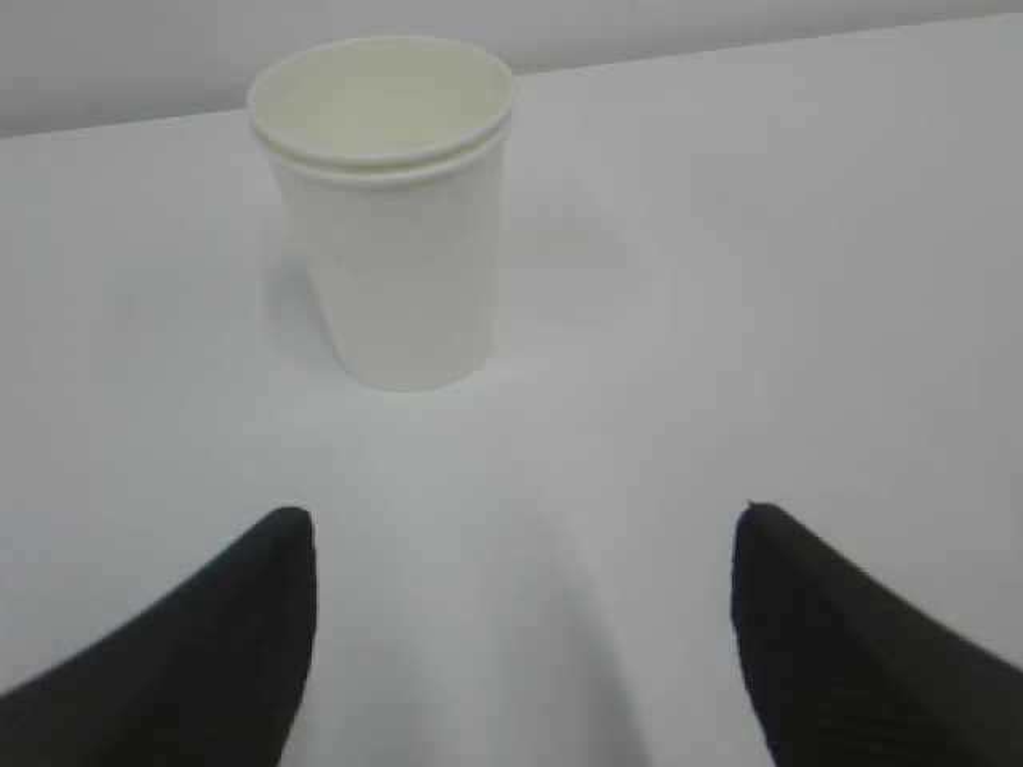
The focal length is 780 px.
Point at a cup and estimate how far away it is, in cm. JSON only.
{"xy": [394, 208], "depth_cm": 19.3}
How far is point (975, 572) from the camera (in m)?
0.193
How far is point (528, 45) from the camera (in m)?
0.440
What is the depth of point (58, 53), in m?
0.379
